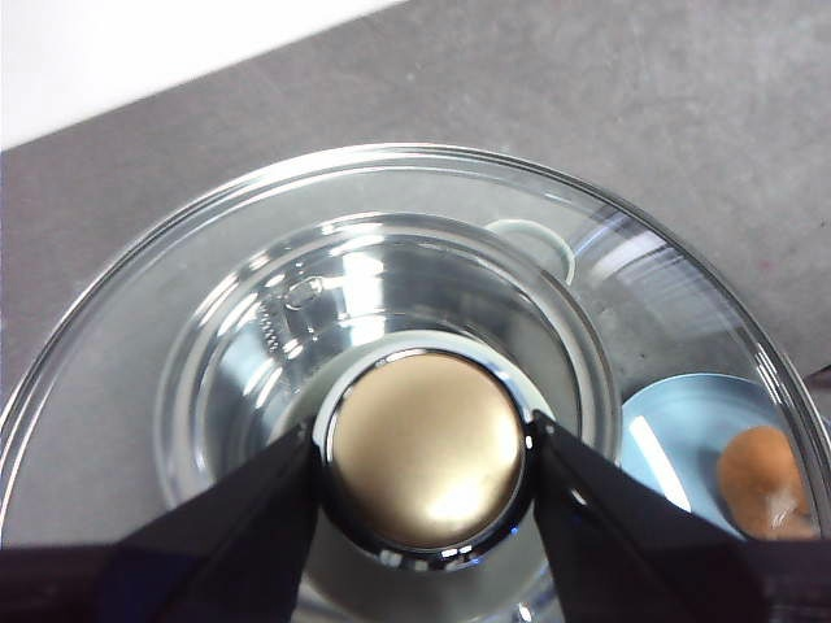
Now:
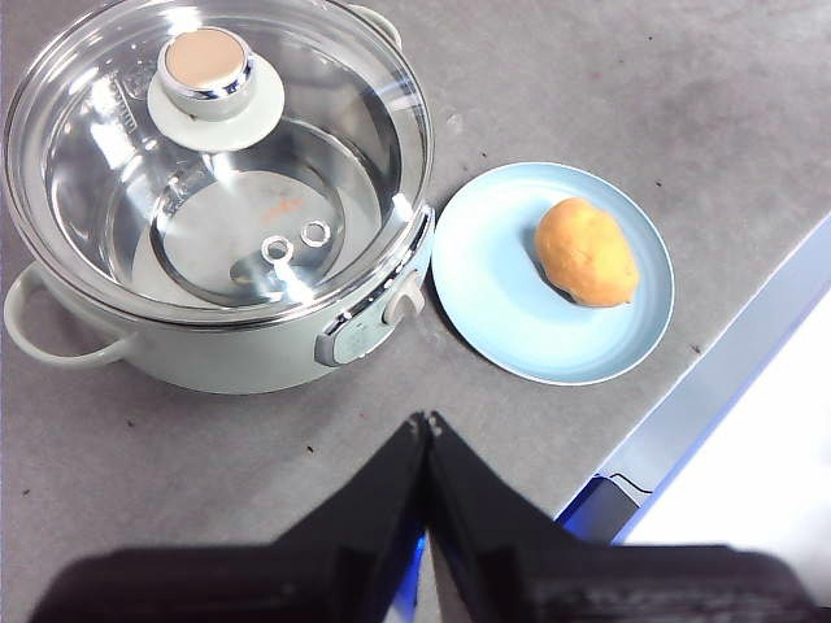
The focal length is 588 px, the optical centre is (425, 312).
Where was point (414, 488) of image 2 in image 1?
on the gripper
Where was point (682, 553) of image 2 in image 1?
on the gripper
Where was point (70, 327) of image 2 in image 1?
hidden
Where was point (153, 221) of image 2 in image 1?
hidden
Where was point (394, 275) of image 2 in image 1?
hidden
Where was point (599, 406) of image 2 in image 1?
out of view
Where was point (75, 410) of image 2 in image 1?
out of view
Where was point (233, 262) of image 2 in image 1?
hidden
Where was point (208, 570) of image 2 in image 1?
on the gripper
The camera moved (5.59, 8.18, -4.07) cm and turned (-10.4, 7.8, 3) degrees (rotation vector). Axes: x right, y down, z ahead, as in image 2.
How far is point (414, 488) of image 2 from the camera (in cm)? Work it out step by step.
In image 1: it moves with the camera, so can't triangulate
Depth ≈ 10.7 cm
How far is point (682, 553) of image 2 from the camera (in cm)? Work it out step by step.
In image 1: it moves with the camera, so can't triangulate
Depth ≈ 5.6 cm
